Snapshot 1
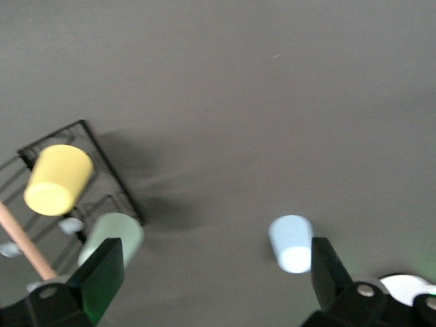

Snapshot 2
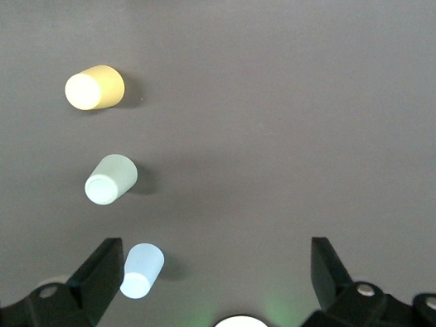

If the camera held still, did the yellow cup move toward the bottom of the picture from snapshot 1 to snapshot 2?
no
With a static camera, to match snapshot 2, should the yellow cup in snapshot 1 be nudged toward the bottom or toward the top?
toward the top
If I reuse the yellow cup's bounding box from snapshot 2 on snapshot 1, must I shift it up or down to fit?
down
